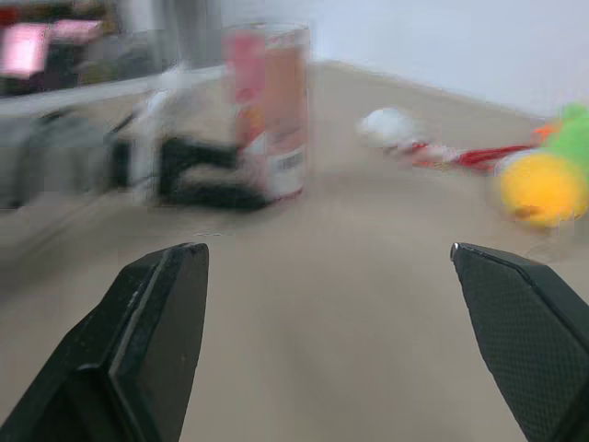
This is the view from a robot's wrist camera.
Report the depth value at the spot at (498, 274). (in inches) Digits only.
3.2
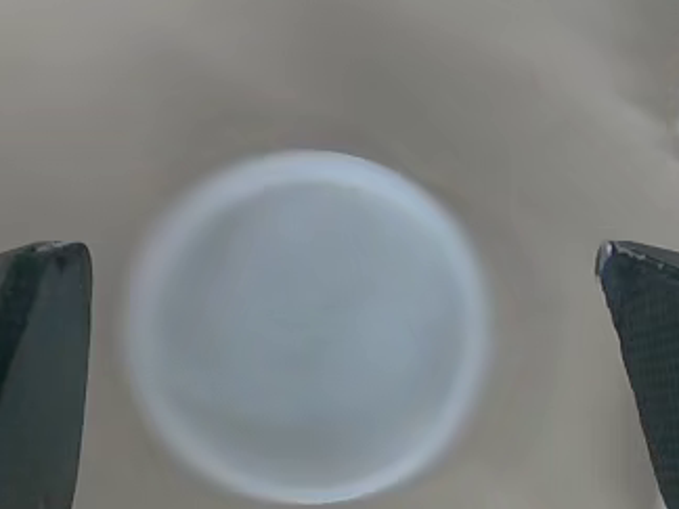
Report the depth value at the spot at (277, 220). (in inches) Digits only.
6.0
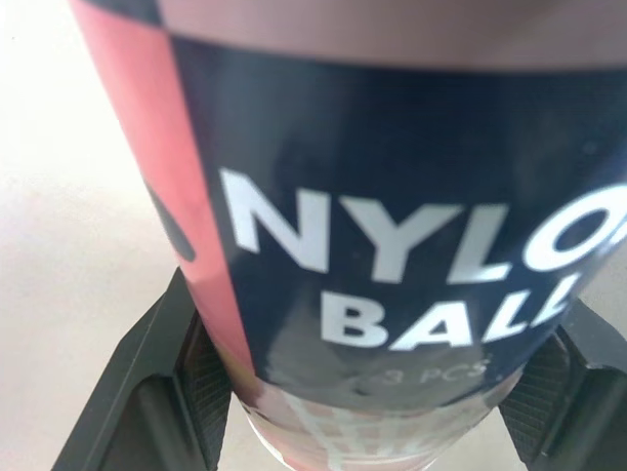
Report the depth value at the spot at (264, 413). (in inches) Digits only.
2.6
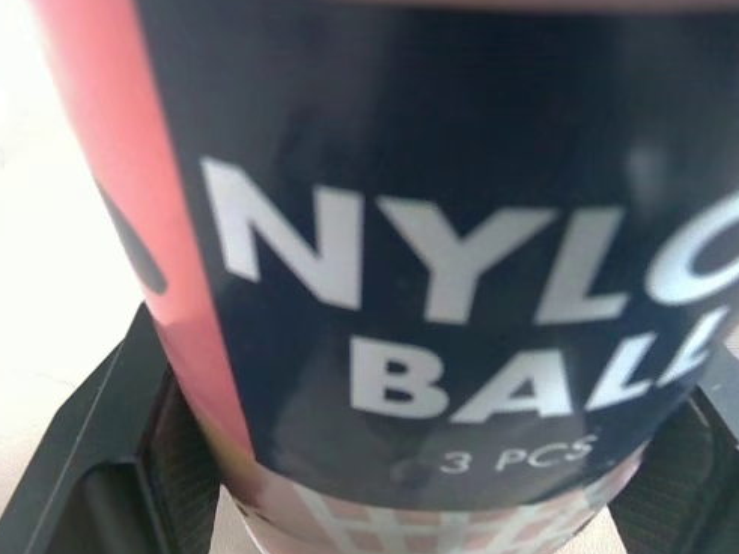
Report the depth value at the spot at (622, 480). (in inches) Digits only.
2.6
